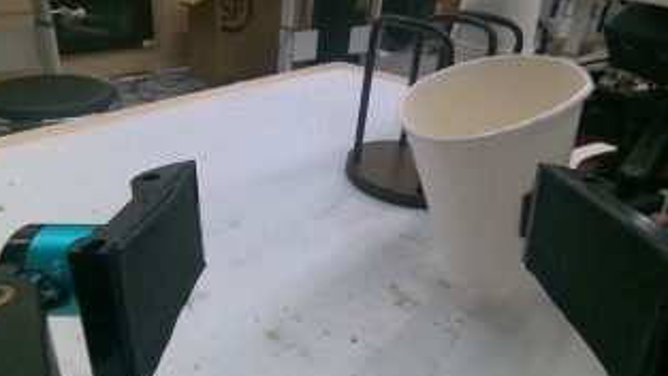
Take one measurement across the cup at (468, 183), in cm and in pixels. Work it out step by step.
True size ≈ 10.2 cm
Opposite edges: (445, 258), (509, 56)
Size in the image = sqrt((509 - 445)^2 + (258 - 56)^2) = 212 px
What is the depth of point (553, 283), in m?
0.095
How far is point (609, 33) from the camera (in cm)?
22.7
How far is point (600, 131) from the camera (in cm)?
24.5
